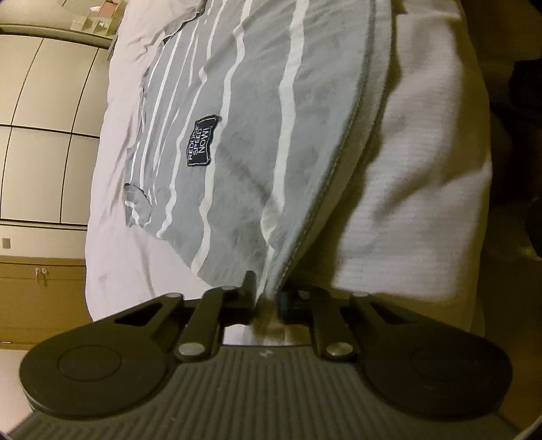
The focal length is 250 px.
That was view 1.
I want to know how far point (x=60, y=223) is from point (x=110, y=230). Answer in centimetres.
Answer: 165.1 centimetres
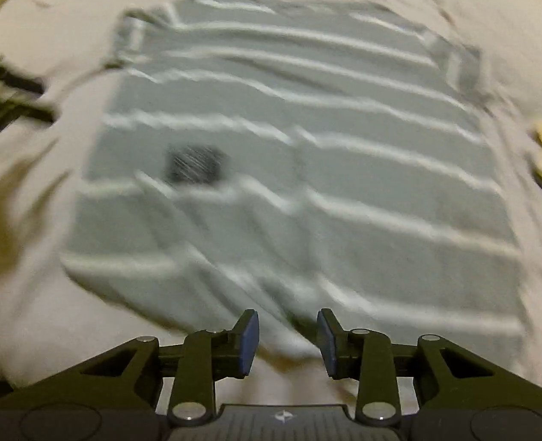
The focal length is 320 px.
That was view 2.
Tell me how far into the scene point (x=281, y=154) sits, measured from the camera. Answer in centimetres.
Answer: 27.2 centimetres
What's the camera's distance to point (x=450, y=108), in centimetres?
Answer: 33.6 centimetres
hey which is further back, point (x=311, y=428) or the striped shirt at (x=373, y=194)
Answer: The striped shirt at (x=373, y=194)
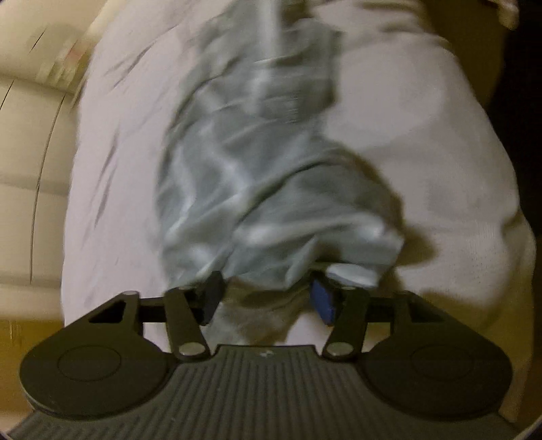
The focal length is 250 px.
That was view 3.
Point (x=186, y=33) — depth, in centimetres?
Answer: 39.7 centimetres
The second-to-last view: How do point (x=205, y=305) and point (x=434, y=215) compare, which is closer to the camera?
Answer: Point (x=205, y=305)
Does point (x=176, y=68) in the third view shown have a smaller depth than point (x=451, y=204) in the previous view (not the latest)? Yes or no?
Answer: No
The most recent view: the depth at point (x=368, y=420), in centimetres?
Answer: 3.7 centimetres
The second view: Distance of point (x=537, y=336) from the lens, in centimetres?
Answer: 20.8 centimetres
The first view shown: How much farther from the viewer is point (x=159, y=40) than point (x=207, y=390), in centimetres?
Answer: 38.3 centimetres
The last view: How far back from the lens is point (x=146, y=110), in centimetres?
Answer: 43.4 centimetres
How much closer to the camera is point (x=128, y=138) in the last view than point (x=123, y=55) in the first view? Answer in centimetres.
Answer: 17.1 centimetres
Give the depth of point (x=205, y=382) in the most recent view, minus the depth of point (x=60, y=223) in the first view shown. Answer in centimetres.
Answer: -151.9 centimetres
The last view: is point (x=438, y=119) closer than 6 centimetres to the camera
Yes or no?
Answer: No
